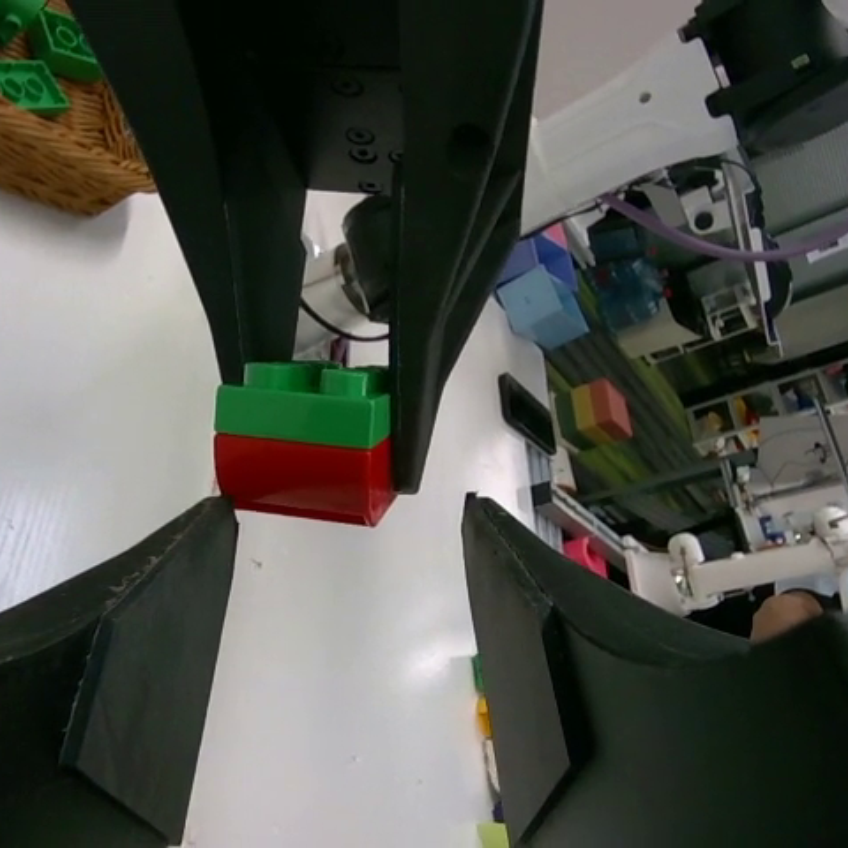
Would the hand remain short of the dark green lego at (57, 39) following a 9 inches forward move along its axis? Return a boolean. true
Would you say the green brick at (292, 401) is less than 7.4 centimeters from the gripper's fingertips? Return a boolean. true
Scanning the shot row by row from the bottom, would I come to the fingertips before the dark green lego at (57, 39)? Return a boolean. True.
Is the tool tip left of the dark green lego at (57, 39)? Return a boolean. false
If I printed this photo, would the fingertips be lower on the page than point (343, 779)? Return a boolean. False.
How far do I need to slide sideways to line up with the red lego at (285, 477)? 1.1 centimeters left, more or less.
